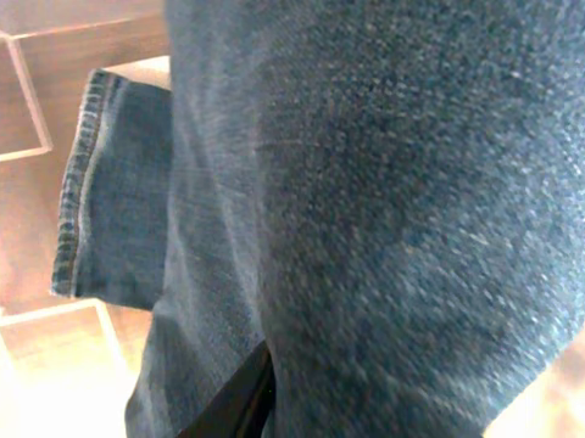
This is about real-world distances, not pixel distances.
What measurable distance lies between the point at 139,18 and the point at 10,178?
0.13m

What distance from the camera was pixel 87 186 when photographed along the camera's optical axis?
0.810ft

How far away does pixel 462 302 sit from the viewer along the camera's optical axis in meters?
0.06

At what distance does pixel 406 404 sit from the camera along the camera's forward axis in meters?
0.06

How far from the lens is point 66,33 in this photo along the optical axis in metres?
0.25

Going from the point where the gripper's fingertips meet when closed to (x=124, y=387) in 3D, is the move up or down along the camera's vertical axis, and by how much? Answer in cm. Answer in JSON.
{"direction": "down", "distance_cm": 8.9}

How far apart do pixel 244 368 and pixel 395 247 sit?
0.04 m

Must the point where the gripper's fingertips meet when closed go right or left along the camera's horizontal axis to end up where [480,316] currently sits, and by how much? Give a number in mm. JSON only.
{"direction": "right", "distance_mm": 23}

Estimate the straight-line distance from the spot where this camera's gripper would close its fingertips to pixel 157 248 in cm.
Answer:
18.6

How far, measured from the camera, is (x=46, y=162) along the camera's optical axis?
0.872 ft

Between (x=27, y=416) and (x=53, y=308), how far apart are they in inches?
3.39

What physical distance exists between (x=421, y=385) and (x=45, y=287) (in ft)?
0.95

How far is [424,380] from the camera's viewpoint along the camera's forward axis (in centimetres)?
6.3

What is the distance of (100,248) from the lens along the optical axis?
25.2 centimetres

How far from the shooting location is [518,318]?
2.52 inches

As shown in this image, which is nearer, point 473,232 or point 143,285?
point 473,232

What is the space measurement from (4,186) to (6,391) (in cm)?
14.5

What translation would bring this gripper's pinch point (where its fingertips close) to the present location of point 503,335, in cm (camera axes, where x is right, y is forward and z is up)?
(2.7, -3.1, 1.4)

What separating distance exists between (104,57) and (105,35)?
0.01 meters

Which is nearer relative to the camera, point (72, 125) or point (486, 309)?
point (486, 309)

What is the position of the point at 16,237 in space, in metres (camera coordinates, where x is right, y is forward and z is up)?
(-0.179, 0.276, -0.012)

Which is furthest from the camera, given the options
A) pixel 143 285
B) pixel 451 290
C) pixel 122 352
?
pixel 122 352

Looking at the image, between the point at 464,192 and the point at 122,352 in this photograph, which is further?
the point at 122,352

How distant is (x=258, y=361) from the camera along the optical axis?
3.20 inches

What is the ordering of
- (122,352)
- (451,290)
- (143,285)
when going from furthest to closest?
(122,352) → (143,285) → (451,290)

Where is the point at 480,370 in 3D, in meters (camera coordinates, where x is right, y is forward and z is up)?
(0.032, 0.064, -0.026)

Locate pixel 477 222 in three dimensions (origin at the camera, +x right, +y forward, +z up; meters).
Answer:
(0.031, 0.064, -0.001)
